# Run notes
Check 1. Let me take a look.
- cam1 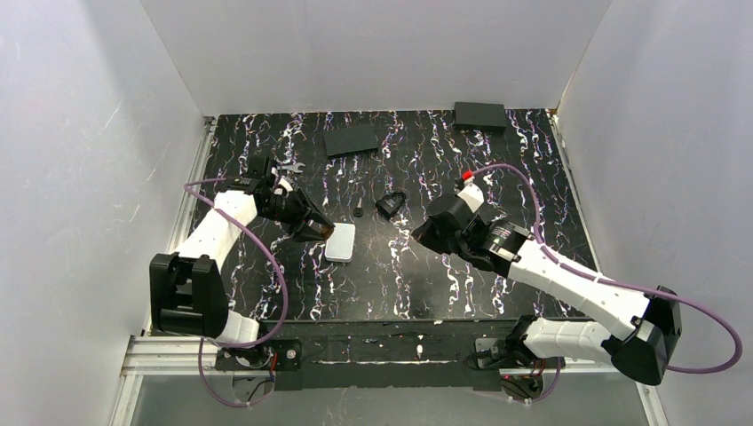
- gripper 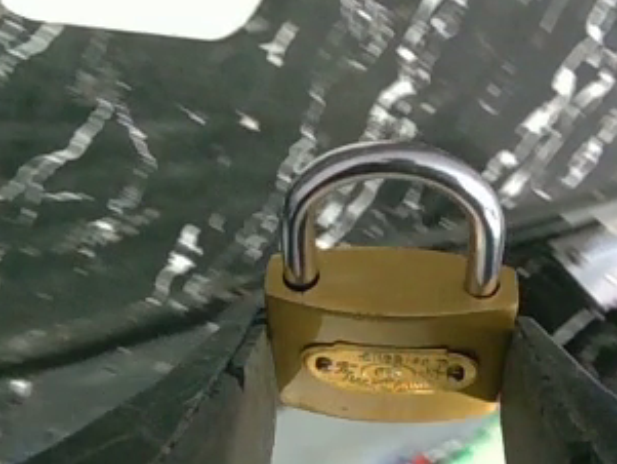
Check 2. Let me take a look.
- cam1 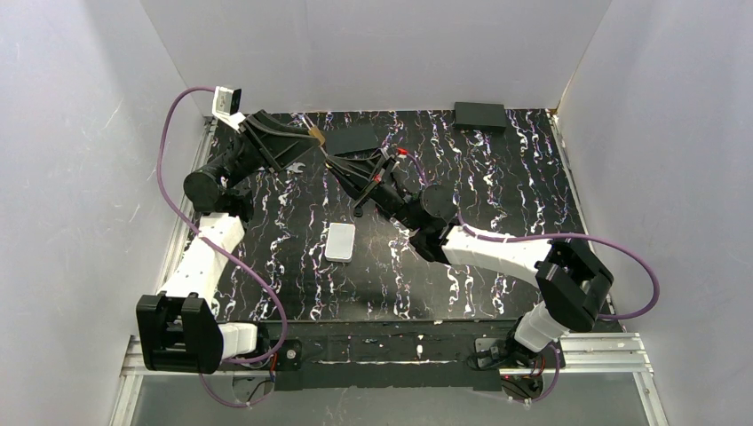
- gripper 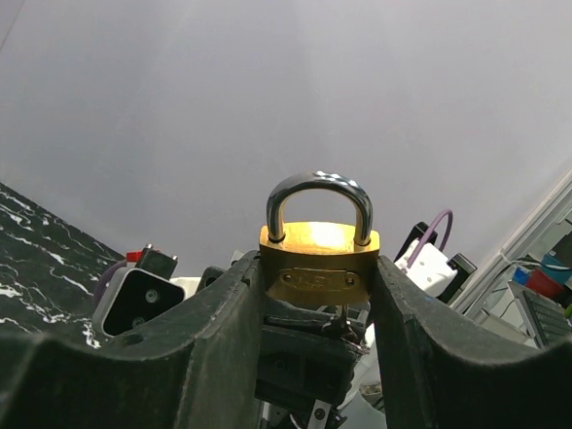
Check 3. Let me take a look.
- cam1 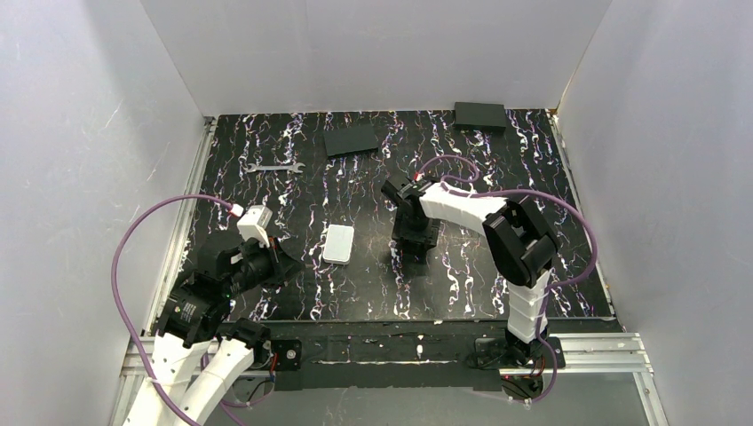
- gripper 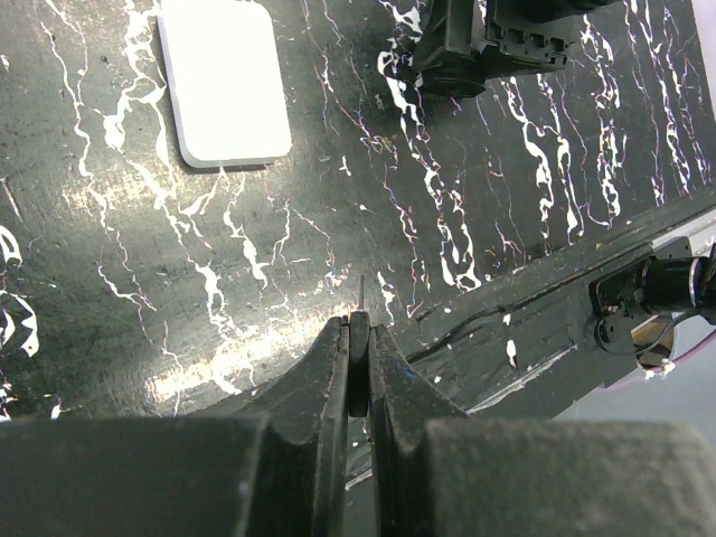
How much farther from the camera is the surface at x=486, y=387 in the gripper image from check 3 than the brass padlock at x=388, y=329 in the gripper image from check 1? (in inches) 12.2 inches
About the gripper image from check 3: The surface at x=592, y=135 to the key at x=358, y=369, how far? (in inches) 20.3 inches
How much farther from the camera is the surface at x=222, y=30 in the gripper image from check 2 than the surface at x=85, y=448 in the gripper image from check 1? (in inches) 26.0 inches
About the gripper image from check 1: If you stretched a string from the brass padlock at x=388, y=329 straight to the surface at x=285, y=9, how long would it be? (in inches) 6.9 inches
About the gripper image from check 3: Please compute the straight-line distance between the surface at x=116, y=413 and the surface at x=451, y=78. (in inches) 13.5 inches
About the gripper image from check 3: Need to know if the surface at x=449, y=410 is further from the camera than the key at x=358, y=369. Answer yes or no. No
